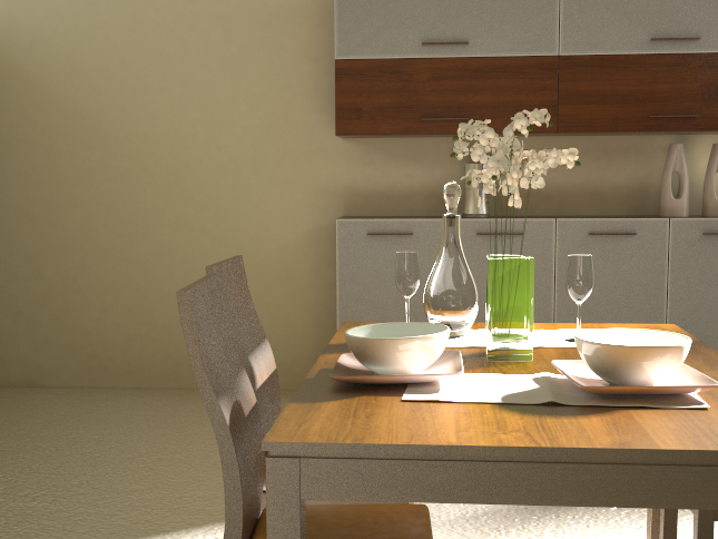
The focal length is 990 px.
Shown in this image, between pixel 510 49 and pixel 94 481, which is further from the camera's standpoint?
pixel 510 49

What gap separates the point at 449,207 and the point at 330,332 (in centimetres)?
305

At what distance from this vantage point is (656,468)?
1.62 m

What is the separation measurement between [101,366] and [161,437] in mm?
1260

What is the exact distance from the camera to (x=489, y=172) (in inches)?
90.0

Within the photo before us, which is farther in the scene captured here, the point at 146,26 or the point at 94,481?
the point at 146,26

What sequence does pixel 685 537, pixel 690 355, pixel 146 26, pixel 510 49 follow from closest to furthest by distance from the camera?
pixel 690 355 < pixel 685 537 < pixel 510 49 < pixel 146 26

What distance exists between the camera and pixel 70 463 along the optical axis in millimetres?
4281

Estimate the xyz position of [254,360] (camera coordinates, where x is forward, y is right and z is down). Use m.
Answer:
(2.59, -0.28, 0.24)

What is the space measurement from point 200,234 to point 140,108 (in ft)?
2.60

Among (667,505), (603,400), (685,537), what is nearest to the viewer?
(667,505)

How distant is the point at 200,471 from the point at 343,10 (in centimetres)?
250

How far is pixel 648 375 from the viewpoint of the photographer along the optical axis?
1964 millimetres

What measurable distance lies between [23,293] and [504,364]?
4189 millimetres

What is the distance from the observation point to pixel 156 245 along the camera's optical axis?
18.8 feet

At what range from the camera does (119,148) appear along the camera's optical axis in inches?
224

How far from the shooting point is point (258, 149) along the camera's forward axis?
5.63 m

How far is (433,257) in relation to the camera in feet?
17.2

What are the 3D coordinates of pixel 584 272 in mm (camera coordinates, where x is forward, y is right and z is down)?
(2603, 594, 8)

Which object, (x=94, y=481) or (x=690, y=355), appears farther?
(x=94, y=481)

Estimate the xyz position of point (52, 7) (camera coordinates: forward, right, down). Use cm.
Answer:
(565, -175, -150)

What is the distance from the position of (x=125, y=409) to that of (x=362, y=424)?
3783 mm

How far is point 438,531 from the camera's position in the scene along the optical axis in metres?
3.44
